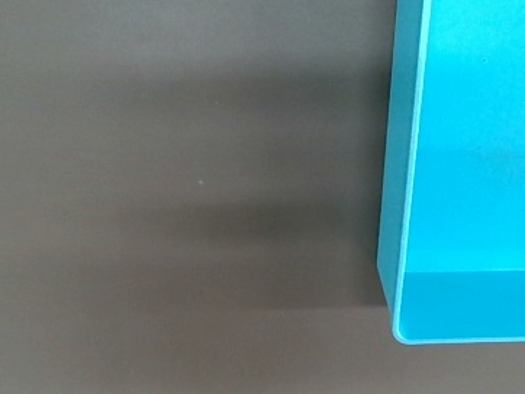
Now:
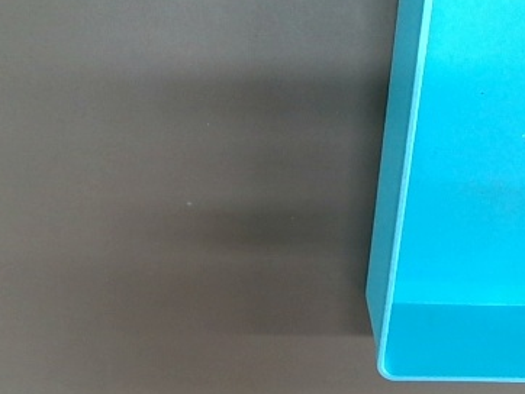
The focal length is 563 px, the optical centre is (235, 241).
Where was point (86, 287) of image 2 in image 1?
[102, 270]
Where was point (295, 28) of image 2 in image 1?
[298, 3]
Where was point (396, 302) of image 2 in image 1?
[408, 271]
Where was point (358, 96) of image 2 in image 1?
[363, 68]
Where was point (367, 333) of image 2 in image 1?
[381, 303]
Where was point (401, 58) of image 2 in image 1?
[404, 28]
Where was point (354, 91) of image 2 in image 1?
[359, 64]
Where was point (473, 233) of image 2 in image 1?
[480, 200]
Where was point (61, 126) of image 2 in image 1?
[72, 111]
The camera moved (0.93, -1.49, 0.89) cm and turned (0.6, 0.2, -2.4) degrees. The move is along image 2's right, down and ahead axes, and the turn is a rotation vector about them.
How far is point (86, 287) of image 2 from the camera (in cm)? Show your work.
Same point in image 1: (102, 270)
Lens distortion: small
Without the rotation = (102, 270) rotated by (-0.6, -0.2, 2.4) degrees = (99, 270)
Parallax in y = 270 - 287 = -17 px
Pixels from centre = 270 - 241 = 29 px
Depth = (focal length · move down - pixels from centre · move ahead) / parallax = (563 · (-1.49) - 29 · 0.89) / (-17) = (-838.87 - 25.81) / (-17) = -864.68 / (-17) = 50.9 cm
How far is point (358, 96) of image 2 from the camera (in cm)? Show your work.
Same point in image 1: (363, 68)
Lens distortion: small
Without the rotation = (363, 68) rotated by (-0.6, -0.2, 2.4) degrees = (368, 80)
Parallax in y = 80 - 96 = -16 px
Pixels from centre = 80 - 241 = -161 px
Depth = (focal length · move down - pixels from centre · move ahead) / parallax = (563 · (-1.49) - (-161) · 0.89) / (-16) = (-838.87 - (-143.29)) / (-16) = -695.58 / (-16) = 43.5 cm
